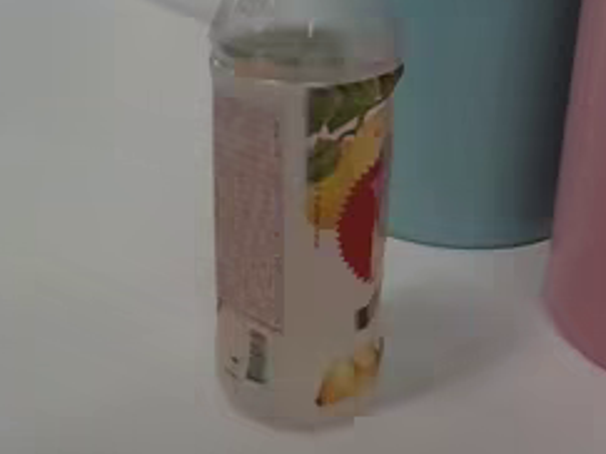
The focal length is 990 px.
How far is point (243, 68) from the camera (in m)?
0.320
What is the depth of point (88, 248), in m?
0.508
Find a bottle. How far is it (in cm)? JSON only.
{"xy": [310, 140], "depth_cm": 32.6}
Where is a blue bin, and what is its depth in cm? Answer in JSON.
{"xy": [457, 1], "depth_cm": 45.1}
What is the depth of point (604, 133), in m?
0.389
